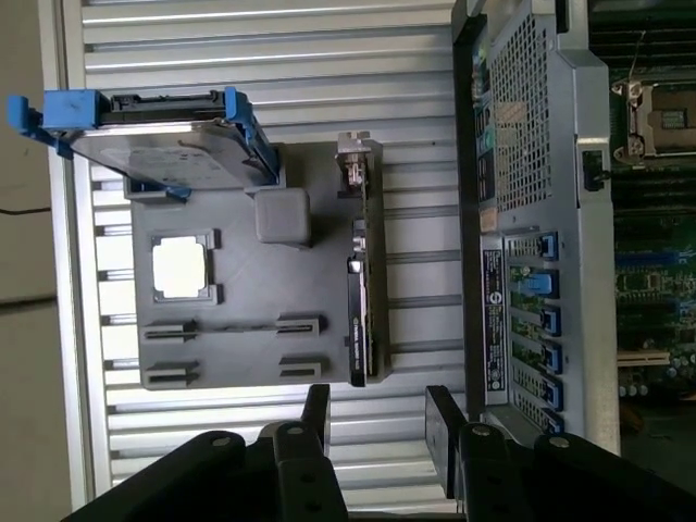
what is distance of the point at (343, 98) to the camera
0.374 meters.
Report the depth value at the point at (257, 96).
0.373 meters.
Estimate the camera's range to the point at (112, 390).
0.377 meters.
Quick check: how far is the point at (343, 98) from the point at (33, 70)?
1.220 meters.
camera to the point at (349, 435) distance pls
0.380 meters.
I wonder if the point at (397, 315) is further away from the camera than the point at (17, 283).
No.
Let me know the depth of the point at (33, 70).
1.156 meters.
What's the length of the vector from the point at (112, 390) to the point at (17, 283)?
1.069 meters.
